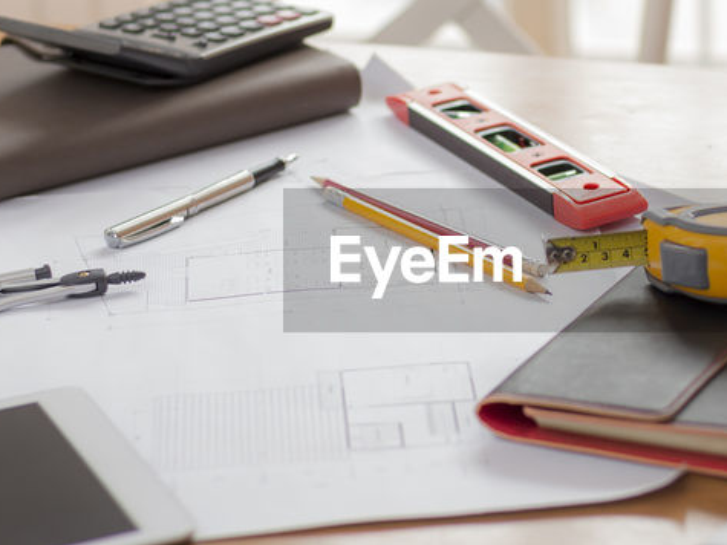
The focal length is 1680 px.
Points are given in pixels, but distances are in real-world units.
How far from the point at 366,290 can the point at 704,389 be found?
231mm

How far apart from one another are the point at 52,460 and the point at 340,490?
0.39 feet

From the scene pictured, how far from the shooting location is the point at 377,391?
0.74m

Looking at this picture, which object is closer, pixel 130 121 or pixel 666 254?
pixel 666 254

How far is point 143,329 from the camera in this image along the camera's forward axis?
2.72 feet

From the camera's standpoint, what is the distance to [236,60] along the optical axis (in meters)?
1.11

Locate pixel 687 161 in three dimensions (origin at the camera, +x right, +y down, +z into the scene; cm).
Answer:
(20, -7, 103)

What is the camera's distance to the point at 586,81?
120 centimetres

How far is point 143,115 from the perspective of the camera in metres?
1.05

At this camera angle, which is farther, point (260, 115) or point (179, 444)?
point (260, 115)

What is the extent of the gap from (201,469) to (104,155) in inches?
15.0

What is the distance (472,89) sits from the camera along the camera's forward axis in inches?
46.1

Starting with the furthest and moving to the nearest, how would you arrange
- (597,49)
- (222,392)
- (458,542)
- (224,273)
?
(597,49) > (224,273) > (222,392) > (458,542)

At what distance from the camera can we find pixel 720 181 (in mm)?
990

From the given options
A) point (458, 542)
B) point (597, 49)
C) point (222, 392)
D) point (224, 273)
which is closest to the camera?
point (458, 542)

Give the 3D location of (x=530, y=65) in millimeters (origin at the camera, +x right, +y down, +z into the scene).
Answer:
(124, -154, 1244)

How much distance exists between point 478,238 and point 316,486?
10.1 inches

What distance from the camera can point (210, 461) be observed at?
702mm

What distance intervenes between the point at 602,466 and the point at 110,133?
466mm

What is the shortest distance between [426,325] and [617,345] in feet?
0.39

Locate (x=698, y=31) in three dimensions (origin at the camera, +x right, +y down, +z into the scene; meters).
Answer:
(0.59, -0.43, 2.92)

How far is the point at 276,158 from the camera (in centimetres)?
105

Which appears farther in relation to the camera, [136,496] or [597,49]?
[597,49]
